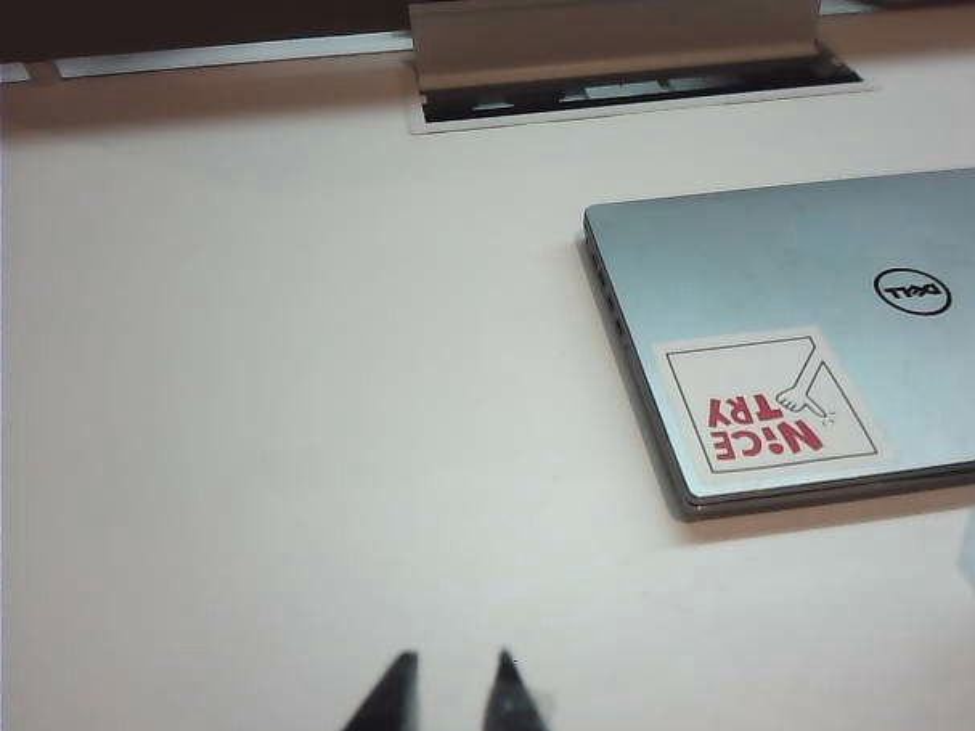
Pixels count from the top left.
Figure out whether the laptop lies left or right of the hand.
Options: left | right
right
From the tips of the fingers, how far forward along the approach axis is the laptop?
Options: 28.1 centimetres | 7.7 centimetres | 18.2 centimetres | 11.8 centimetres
28.1 centimetres
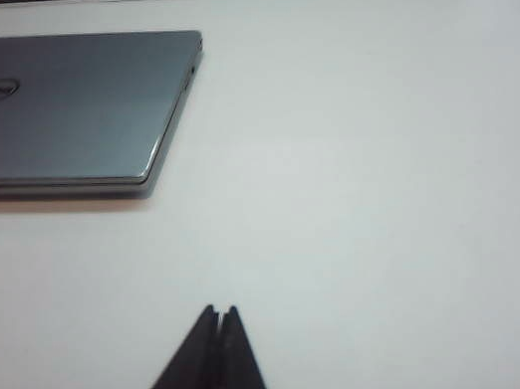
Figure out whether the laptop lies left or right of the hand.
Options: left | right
left
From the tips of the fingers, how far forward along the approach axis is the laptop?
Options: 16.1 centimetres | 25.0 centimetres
25.0 centimetres
